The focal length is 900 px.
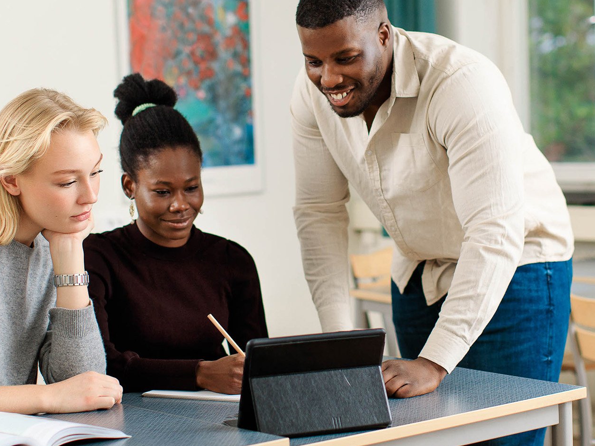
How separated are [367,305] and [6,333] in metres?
2.07

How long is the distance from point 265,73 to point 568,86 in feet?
5.04

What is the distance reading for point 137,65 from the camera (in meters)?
4.30

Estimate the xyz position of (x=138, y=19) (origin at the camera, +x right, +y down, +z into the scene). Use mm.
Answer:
(-762, -979, 4290)

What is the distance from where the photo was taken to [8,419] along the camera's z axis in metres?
1.30

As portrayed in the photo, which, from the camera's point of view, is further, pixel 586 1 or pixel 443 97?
pixel 586 1

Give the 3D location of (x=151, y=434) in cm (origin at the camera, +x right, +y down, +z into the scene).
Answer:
(-21, 31, 131)

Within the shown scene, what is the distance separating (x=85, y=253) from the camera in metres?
1.83

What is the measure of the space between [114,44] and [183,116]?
237 centimetres

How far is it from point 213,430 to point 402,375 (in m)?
0.35

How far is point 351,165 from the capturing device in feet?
6.35

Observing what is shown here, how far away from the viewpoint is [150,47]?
435 centimetres

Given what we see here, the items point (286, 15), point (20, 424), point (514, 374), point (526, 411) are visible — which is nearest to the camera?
point (20, 424)

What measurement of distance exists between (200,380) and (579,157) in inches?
124

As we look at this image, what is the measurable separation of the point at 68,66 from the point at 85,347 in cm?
276

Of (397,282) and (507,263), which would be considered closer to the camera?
(507,263)

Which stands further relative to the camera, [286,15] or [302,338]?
[286,15]

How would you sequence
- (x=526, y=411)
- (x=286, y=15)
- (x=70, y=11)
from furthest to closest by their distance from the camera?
(x=286, y=15)
(x=70, y=11)
(x=526, y=411)

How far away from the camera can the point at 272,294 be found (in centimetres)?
484

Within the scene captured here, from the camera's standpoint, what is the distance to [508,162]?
1.62m

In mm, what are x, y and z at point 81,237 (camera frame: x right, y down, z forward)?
(-389, 27, 1613)

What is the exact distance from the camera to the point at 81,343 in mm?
1583

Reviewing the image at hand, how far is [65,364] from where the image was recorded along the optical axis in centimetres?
157
